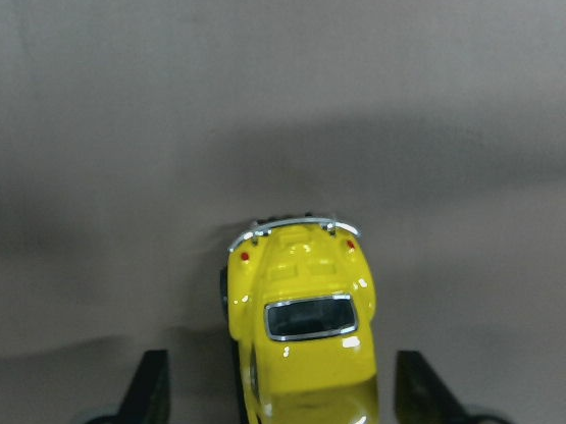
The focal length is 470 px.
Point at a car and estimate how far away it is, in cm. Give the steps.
Position in the image: (297, 281)
Opposite edges: (228, 332), (370, 329)
Size in pixels = sqrt((370 - 228)^2 + (332 - 329)^2) = 142 px
Real size: about 4.3 cm
Depth = focal length * real size / size in pixels = 470 * 4.3 / 142 = 14.2 cm
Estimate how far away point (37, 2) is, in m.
0.14
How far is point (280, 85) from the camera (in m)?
0.15
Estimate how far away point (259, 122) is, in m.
0.15
